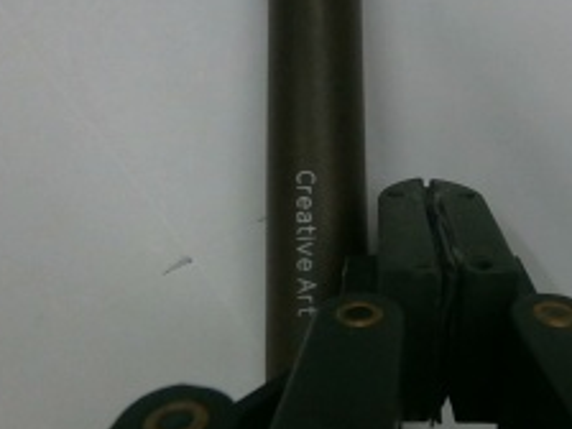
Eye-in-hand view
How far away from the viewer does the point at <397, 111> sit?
The depth is 118 mm.
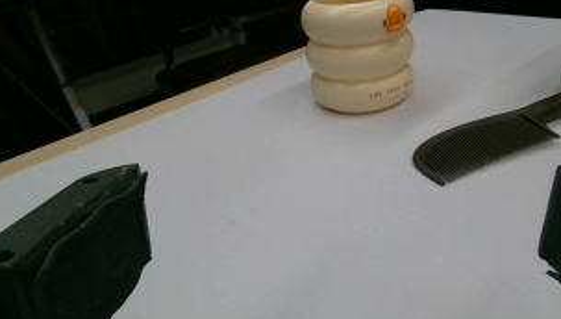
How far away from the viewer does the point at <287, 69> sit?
The depth is 525 mm.
